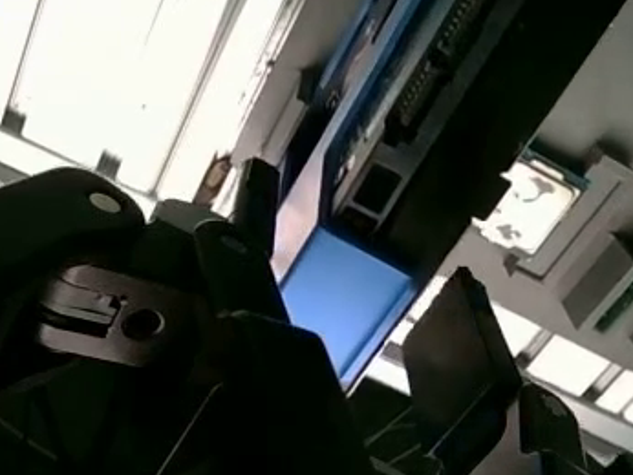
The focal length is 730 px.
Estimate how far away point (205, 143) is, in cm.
28.2
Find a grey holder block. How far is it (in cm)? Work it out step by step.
Pixel: (611, 271)
Edge pixels: (568, 315), (628, 250)
Apparent size = sqrt((628 - 568)^2 + (315 - 250)^2) = 88 px
Actual size ≈ 3.4 cm
Distance = focal length * actual size / apparent size = 730 * 3.4 / 88 = 28.2 cm
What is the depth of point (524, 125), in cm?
11.7
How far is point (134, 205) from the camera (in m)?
0.108
